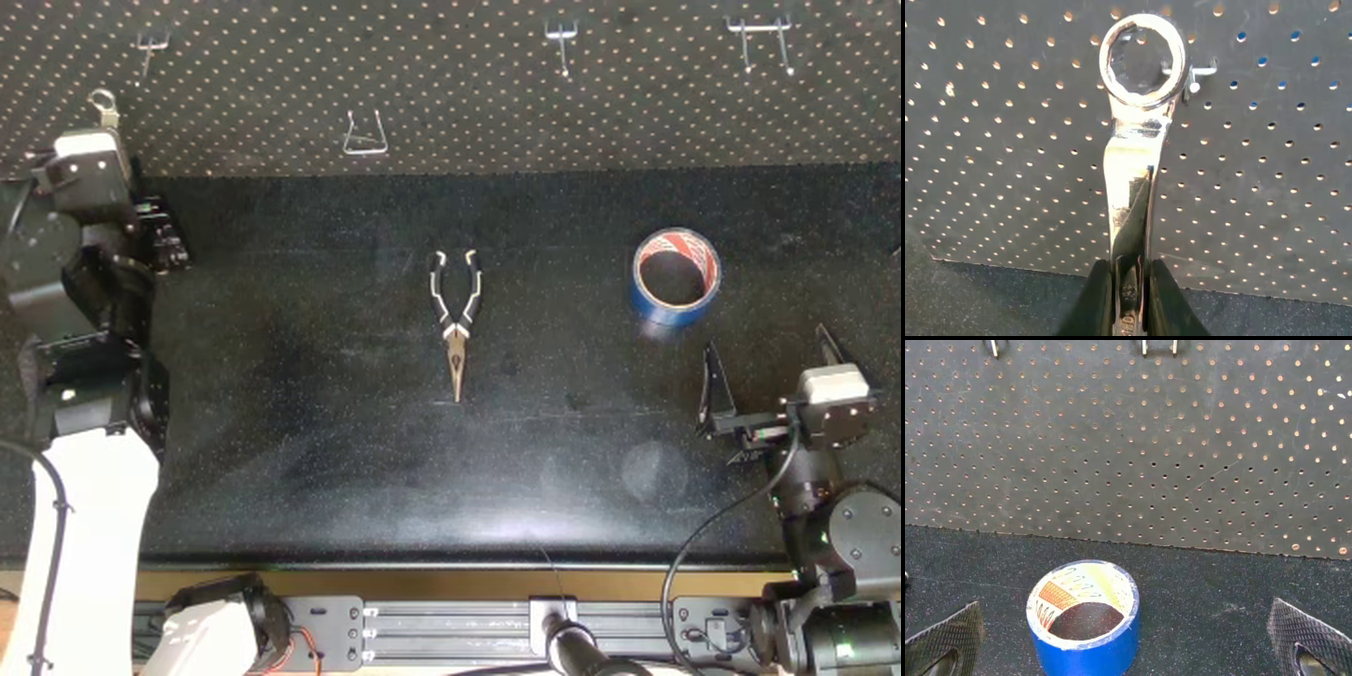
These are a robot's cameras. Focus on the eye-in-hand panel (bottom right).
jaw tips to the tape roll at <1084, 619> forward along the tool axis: 129 mm
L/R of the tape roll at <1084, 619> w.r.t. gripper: Left
